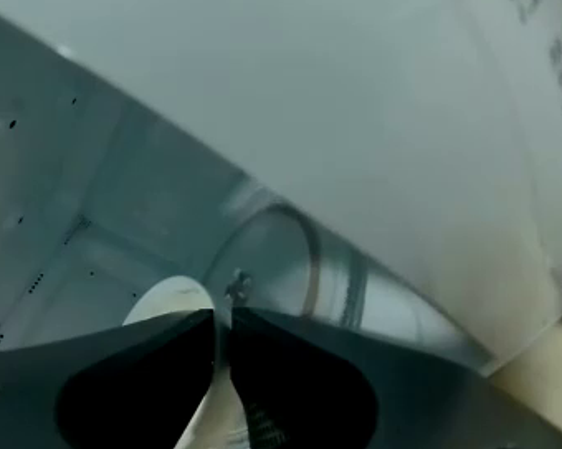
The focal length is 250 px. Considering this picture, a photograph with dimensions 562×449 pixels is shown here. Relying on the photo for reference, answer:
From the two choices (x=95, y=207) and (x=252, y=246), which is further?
(x=95, y=207)

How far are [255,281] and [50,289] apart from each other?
0.236 m

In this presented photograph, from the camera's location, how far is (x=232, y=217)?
0.305 metres

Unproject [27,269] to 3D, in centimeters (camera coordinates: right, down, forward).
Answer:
(-26.2, 6.1, 18.3)

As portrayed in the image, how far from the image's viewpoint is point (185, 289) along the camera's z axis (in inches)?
5.29

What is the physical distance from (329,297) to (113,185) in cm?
28.5

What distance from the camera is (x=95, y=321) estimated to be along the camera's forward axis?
23.8cm

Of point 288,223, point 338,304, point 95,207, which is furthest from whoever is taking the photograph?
point 95,207

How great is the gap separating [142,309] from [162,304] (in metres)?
0.017

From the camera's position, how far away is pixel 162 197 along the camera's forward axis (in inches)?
11.74

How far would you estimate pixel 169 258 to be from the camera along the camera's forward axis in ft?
1.137

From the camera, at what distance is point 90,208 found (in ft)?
0.912

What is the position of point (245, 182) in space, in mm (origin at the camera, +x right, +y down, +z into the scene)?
(-43, -51, 303)

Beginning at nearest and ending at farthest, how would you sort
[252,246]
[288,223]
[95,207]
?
[288,223] → [252,246] → [95,207]

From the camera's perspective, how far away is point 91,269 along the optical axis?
10.83 inches

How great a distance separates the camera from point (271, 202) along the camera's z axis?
0.254 m

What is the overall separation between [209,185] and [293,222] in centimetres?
14.2

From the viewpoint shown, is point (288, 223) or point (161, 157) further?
point (161, 157)

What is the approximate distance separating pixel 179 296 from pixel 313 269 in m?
0.088

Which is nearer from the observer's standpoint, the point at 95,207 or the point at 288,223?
the point at 288,223

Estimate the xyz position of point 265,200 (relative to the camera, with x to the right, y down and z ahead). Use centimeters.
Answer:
(-1.6, -2.5, 26.5)

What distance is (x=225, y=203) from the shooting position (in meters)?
0.316

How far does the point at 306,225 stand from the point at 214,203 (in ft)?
0.529
